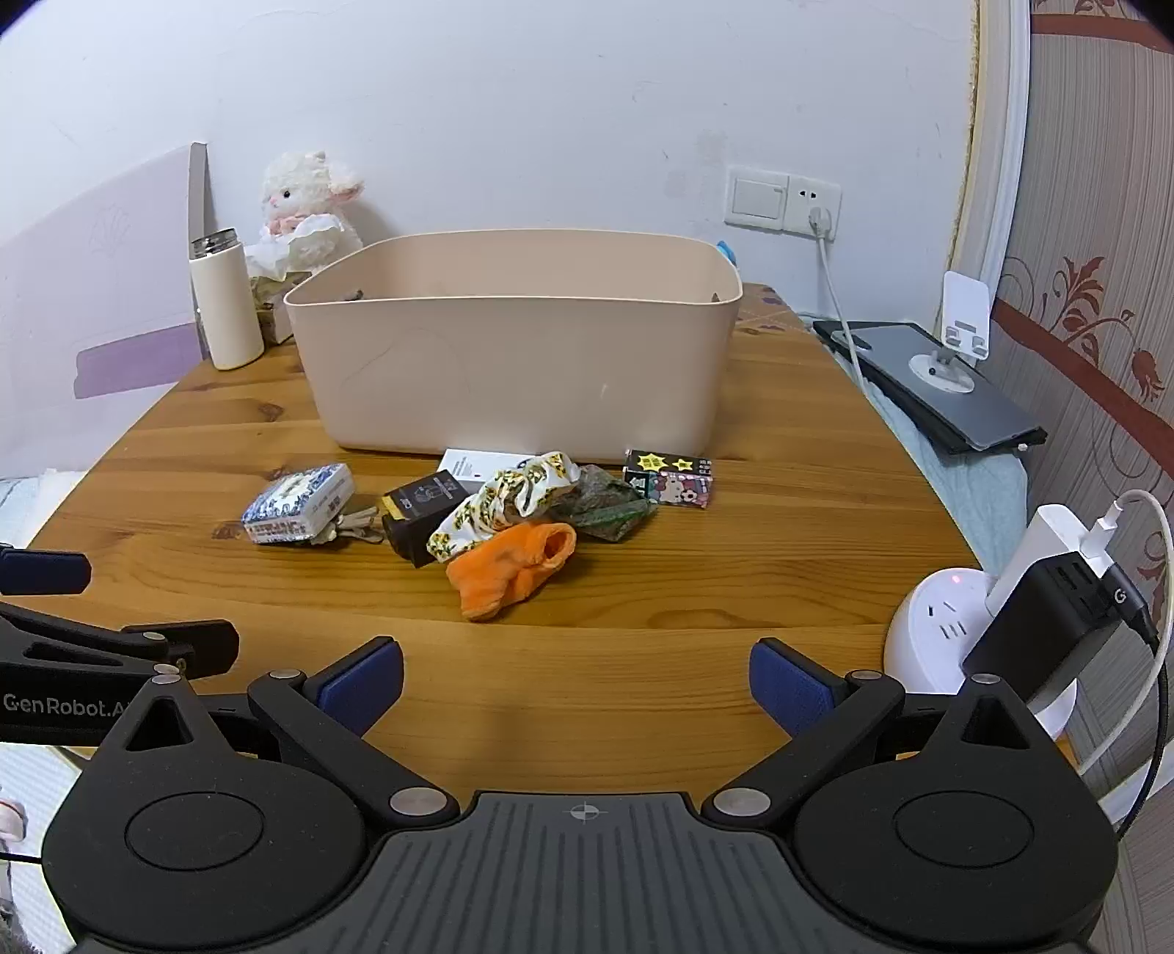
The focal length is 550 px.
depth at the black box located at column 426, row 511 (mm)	275
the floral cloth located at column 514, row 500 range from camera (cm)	25.4
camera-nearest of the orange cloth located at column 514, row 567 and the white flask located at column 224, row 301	orange cloth
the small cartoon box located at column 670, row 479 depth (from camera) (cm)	31.8
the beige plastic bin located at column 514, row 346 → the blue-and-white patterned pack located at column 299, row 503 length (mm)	146
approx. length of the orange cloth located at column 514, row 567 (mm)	62
